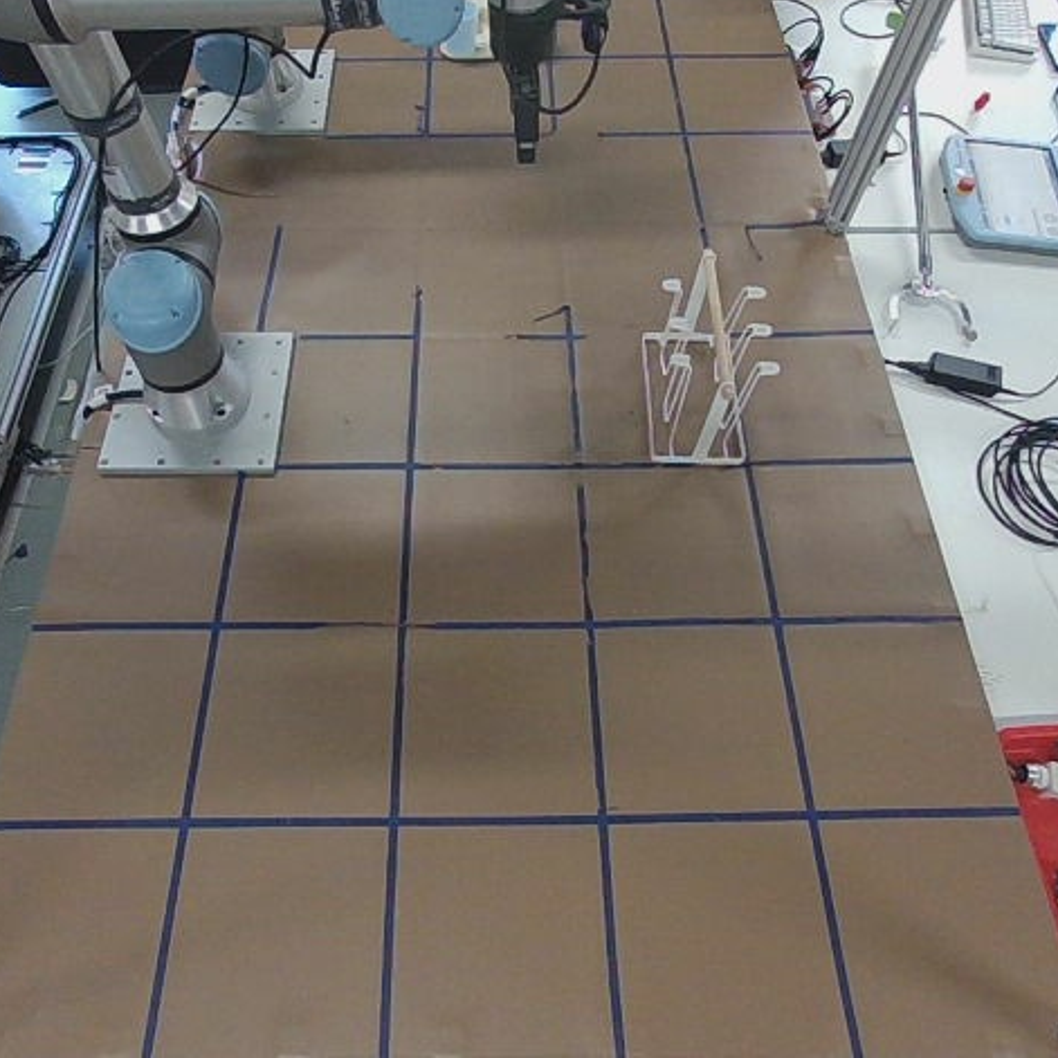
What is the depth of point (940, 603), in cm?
106.8
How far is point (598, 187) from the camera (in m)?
1.47
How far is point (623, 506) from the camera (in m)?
1.15
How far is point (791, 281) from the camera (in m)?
1.35
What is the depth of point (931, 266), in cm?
144.6
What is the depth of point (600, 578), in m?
1.09
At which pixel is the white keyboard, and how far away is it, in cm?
(996, 28), 176.2 cm
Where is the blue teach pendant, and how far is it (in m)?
(1005, 192), 1.523 m
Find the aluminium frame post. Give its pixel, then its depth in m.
(919, 28), 1.105 m
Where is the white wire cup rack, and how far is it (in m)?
(701, 378), 1.234 m
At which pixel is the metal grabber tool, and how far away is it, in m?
(926, 286), 1.433 m
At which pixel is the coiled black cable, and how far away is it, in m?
(1054, 479), 1.244 m
